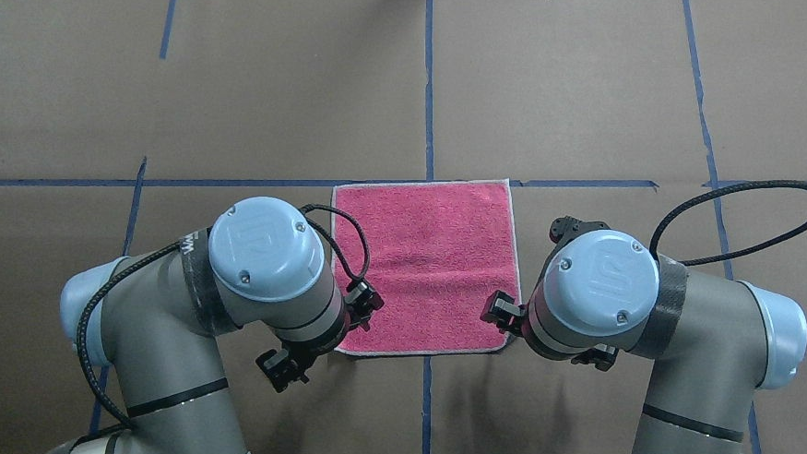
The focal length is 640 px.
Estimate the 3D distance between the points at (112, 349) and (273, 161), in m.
0.471
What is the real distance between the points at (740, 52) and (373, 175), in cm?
58.8
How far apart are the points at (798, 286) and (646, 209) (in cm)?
21.9
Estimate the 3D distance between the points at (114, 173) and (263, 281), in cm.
56.3
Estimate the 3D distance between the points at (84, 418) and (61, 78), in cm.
50.7
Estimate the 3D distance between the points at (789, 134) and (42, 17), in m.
1.129
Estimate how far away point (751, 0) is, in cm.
101.9
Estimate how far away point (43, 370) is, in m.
0.798
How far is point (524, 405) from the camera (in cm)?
79.1
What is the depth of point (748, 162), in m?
0.914
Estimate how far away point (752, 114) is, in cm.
93.9
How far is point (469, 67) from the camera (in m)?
0.970
